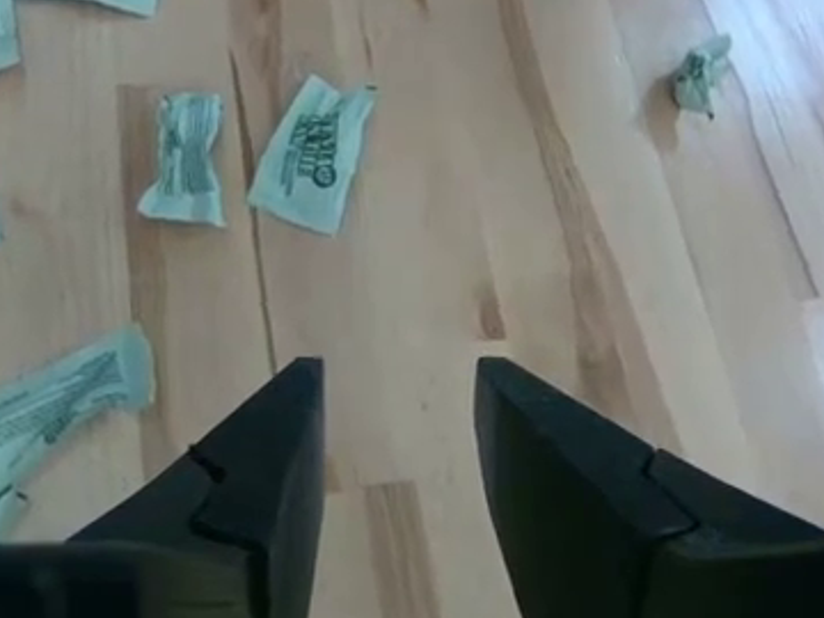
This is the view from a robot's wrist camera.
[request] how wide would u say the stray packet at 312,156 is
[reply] 1.3 in
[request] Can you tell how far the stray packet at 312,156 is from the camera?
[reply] 10.8 in
